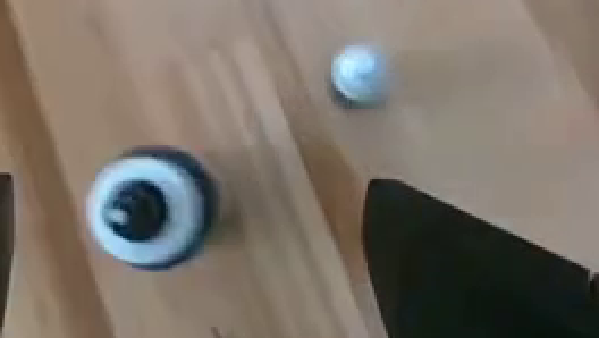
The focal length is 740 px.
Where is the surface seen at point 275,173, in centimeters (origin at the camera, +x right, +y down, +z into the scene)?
(-1.0, 0.2, 28.5)

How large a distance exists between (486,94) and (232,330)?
127 mm

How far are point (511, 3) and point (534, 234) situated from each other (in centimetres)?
8.3

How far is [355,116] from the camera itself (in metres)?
0.28

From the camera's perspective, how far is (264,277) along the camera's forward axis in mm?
284

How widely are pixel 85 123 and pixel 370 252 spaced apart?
0.649ft

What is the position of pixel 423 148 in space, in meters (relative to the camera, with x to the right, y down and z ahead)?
(0.043, -0.008, 0.284)

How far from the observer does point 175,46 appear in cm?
28.5

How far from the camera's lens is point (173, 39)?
285mm

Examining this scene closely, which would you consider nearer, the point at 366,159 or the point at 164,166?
the point at 164,166

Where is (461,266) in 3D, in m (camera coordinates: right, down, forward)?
(0.017, 0.011, 0.089)

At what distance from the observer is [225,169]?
285mm

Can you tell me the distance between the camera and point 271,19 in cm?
28.5

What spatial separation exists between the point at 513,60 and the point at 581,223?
0.201ft

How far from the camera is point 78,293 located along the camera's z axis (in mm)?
284

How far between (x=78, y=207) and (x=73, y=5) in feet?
0.27

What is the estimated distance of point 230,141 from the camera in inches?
11.21

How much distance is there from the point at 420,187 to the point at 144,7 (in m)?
0.12

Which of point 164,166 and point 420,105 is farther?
point 420,105

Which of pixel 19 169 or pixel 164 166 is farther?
pixel 19 169

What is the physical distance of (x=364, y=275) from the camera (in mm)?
283
